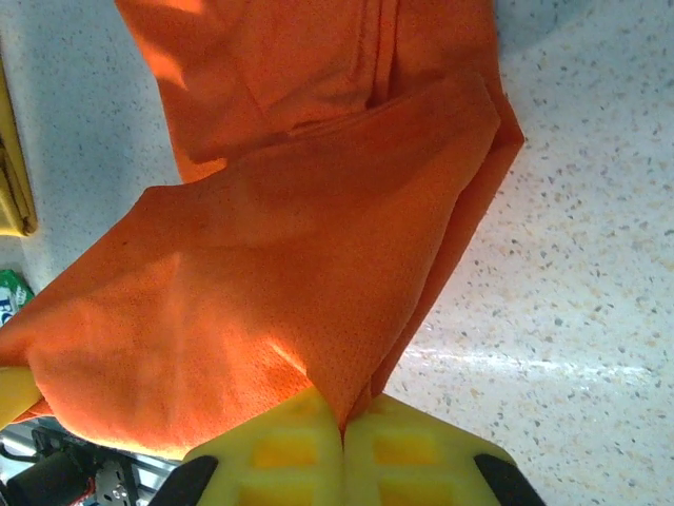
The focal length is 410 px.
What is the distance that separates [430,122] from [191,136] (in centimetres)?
15.4

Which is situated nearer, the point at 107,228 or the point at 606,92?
the point at 606,92

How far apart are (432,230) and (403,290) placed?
0.033 m

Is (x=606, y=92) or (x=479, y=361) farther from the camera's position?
(x=479, y=361)

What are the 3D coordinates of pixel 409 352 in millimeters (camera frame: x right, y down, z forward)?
(41, 56, 242)

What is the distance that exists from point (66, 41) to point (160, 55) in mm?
149

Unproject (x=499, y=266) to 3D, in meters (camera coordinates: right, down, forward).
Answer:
(0.081, 0.004, 0.206)

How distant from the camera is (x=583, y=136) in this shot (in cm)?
17.7

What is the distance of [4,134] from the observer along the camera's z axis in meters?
0.402

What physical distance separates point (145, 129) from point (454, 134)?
0.796ft

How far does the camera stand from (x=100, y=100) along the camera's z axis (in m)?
0.333

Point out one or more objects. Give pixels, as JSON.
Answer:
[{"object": "orange cloth", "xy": [285, 274]}]

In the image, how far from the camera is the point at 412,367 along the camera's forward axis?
24.3cm

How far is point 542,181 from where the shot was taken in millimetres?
189

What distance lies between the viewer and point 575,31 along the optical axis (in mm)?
171

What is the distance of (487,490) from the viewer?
54 millimetres

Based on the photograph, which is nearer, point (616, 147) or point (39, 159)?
point (616, 147)

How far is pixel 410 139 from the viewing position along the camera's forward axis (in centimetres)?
19.1
